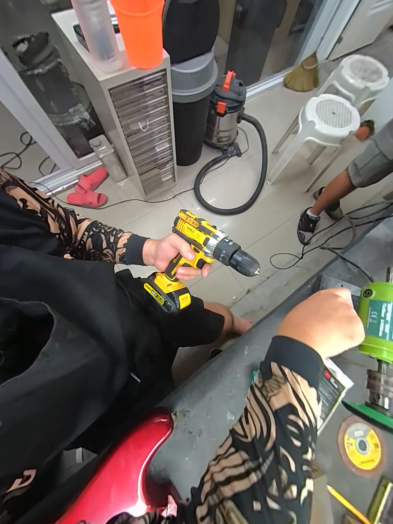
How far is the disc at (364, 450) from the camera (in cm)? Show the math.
Endpoints: (360, 418), (360, 475)
Physical span ≈ 10.6 cm
Apparent span = 475 − 418 = 57 px
Focal length ≈ 180 px
Depth = focal length × physical span ÷ apparent span = 180 × 10.6 ÷ 57 = 33.5 cm
